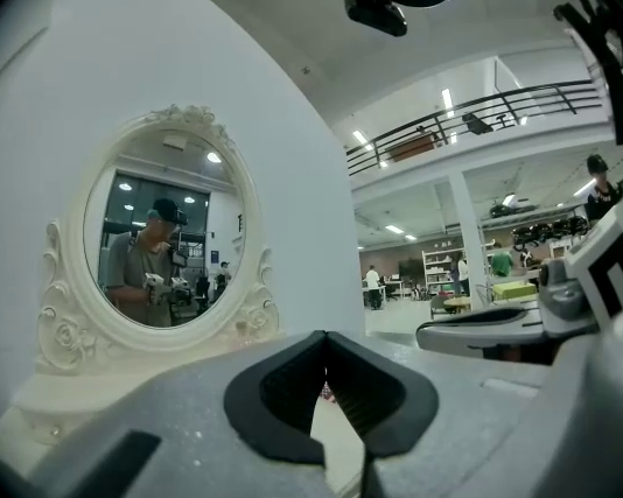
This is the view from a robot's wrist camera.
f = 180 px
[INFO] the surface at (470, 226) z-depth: 193 centimetres.
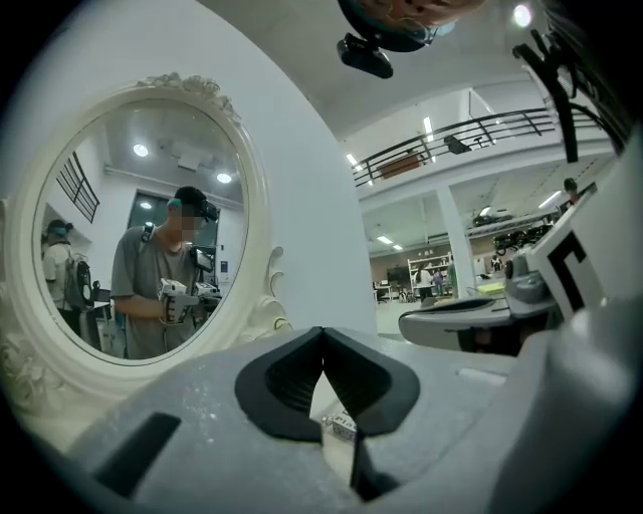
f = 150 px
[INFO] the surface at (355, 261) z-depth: 78 centimetres.
